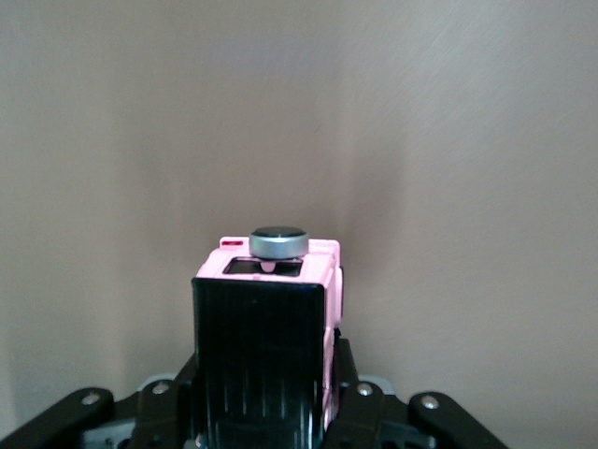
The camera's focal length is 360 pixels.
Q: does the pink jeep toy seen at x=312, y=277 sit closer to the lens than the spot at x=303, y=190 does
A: yes
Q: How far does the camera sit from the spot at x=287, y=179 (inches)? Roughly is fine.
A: around 7 inches
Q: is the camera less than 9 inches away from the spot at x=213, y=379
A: yes
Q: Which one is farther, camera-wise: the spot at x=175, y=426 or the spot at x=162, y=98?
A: the spot at x=162, y=98
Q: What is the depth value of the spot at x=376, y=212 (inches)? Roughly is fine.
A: around 7 inches
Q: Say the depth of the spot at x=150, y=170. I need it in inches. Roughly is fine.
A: around 7 inches
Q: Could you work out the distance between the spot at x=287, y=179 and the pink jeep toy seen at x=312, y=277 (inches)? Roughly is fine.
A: around 3 inches
